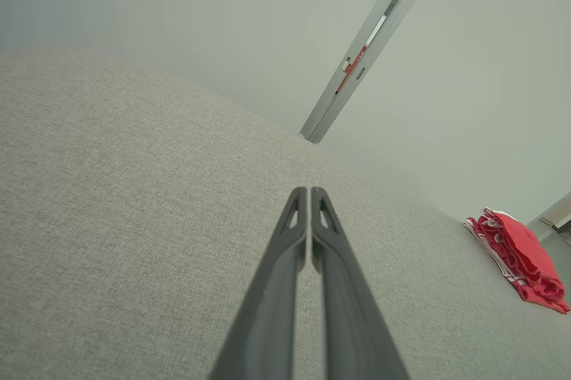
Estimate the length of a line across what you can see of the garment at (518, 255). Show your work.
Real size ≈ 26.8 cm
Opposite edges: (483, 209), (564, 314)
Apparent size = √((564 − 483)² + (314 − 209)²) = 133 px
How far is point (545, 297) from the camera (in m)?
0.471
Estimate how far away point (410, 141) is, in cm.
83.0
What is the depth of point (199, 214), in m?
0.233
